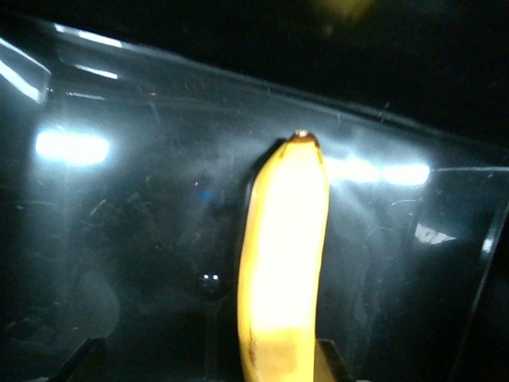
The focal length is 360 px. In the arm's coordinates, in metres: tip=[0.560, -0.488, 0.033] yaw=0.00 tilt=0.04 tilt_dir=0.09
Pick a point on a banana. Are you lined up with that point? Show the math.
Banana: at (284, 276)
Where the gripper would land: (211, 331)
Offset right in the picture ≈ 0.033 m
Offset up in the picture ≈ 0.040 m
Picture right, in the arm's axes = (cos(yaw), sin(yaw)) = (cos(0.00), sin(0.00)) = (1.000, 0.000)
Picture up, in the arm's axes = (-sin(yaw), cos(yaw)) = (0.000, 1.000)
Move = offset right × picture right + offset up × picture up = 0.033 × (1.000, 0.000) + 0.040 × (0.000, 1.000) = (0.033, 0.040) m
Target = tip + move = (0.560, -0.488) + (0.033, 0.040) = (0.593, -0.448) m
Distance to move = √(0.033² + 0.040²) = 0.052 m
Lined up (within 0.02 m)? 0.052 ≥ 0.02, so no
